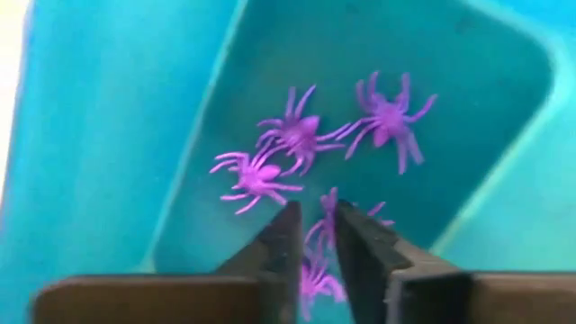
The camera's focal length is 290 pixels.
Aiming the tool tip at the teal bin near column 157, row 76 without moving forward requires 5.4 cm left and 4.9 cm up.
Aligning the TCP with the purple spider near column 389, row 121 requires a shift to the right.
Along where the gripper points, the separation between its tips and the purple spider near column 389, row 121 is 0.8 cm.
